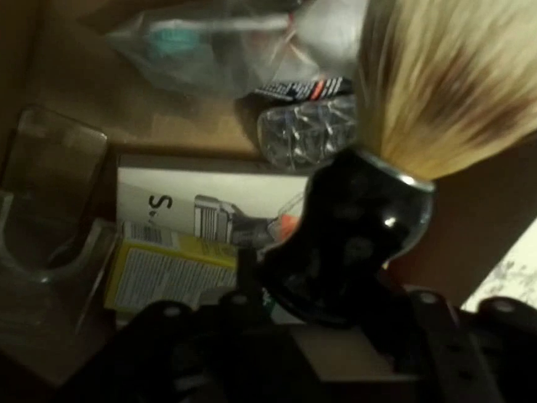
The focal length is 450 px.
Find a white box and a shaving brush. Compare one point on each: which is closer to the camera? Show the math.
White box: at (224, 201), depth ≈ 27.0 cm
Shaving brush: at (525, 62), depth ≈ 11.0 cm
Depths: 11.0 < 27.0
Answer: shaving brush
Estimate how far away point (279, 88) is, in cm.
25.5
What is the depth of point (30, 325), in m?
0.225
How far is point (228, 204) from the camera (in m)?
0.271
